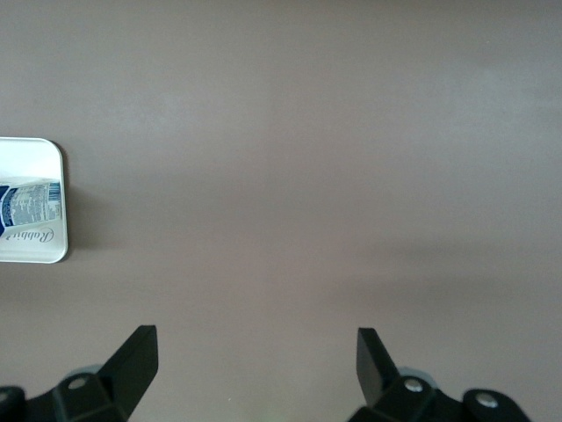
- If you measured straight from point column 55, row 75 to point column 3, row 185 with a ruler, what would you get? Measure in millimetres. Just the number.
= 206
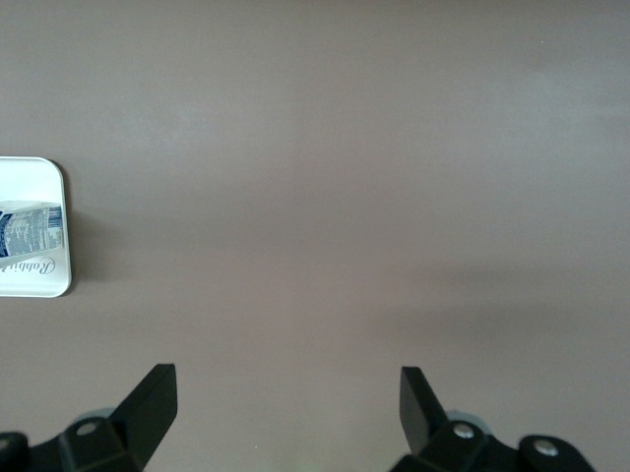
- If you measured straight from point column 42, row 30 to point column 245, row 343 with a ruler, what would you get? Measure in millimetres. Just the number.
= 556
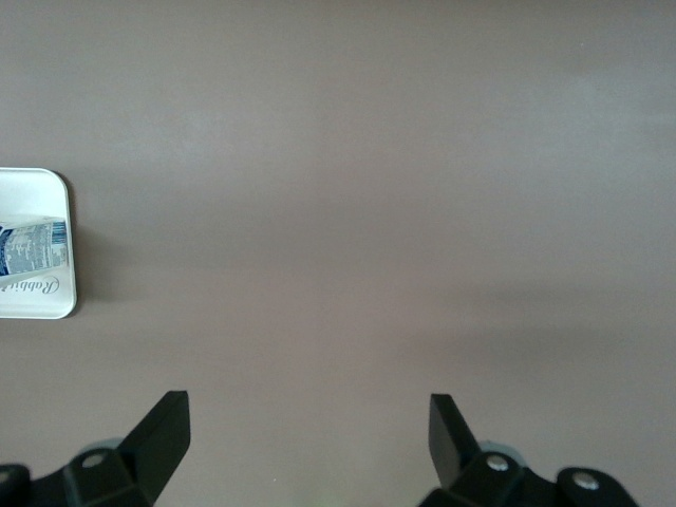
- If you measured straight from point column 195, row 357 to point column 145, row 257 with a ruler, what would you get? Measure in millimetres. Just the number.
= 168
